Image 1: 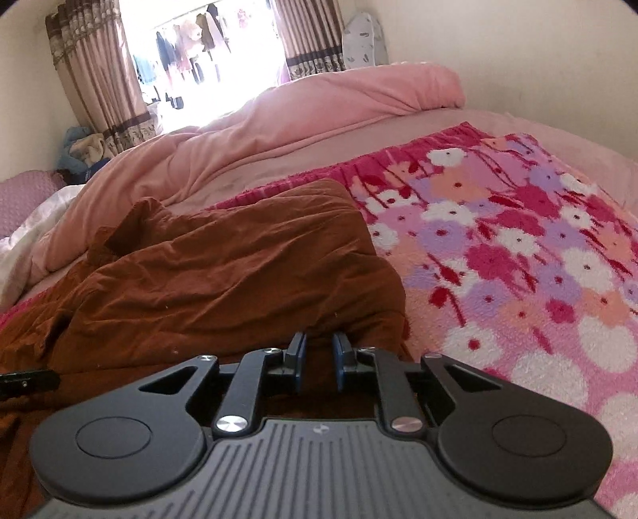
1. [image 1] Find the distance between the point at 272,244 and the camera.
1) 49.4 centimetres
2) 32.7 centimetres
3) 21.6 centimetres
3) 21.6 centimetres
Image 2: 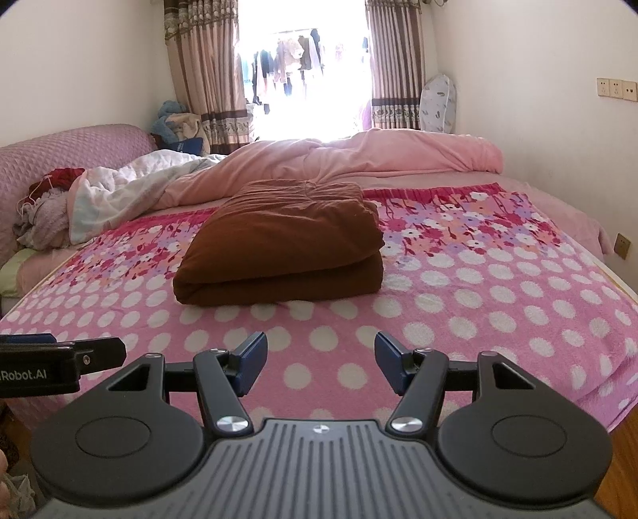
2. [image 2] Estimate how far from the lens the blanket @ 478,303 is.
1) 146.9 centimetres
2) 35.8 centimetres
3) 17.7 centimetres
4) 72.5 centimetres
2) 35.8 centimetres
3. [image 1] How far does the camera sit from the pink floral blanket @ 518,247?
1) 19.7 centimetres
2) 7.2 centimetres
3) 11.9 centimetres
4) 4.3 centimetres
1) 19.7 centimetres
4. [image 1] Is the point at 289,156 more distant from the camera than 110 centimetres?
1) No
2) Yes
1) No
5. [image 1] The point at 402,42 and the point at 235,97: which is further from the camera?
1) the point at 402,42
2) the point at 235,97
2) the point at 235,97
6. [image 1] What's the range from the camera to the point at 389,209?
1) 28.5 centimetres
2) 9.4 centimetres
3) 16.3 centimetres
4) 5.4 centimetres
1) 28.5 centimetres
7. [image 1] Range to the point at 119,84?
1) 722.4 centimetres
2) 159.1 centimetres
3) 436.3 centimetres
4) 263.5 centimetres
2) 159.1 centimetres
